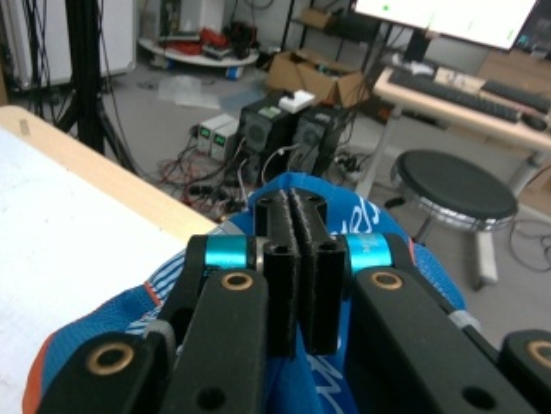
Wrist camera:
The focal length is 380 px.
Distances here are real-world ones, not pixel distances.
From the point at (541, 278) to the point at (236, 318) it is 2.10 metres.
Of the point at (496, 94) and the point at (73, 218), the lower depth value goes to the point at (73, 218).
The difference in camera distance, the point at (30, 249) minus the point at (236, 318), is 0.37 metres.
